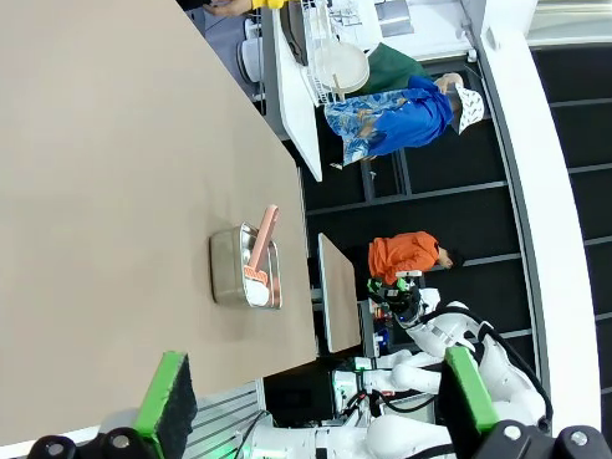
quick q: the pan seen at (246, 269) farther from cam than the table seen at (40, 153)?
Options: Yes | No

Yes

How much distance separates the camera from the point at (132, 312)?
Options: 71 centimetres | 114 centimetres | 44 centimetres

44 centimetres

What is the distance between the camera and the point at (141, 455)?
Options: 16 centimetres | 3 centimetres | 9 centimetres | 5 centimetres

9 centimetres

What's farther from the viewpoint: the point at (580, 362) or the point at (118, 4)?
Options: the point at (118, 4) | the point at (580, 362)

the point at (580, 362)

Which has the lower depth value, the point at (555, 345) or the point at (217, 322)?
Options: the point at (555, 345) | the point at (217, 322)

the point at (217, 322)

